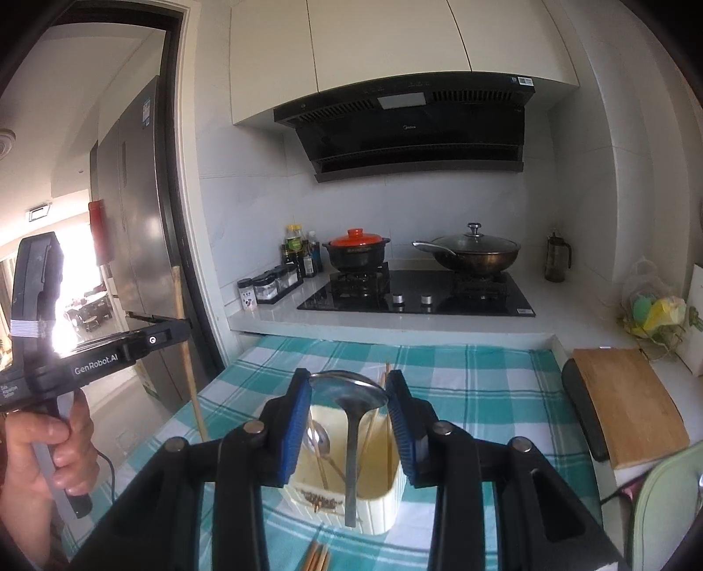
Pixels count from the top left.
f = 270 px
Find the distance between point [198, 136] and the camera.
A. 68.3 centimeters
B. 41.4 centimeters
A. 68.3 centimeters
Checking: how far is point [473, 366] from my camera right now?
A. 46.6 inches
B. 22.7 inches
B. 22.7 inches
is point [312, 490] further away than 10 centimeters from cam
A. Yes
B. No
A. Yes
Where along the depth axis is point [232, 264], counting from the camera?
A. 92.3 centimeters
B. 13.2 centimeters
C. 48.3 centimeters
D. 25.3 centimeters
A. 92.3 centimeters
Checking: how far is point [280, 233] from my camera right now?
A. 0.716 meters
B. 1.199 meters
B. 1.199 meters
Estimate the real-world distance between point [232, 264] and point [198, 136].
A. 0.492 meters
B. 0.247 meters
A. 0.492 meters
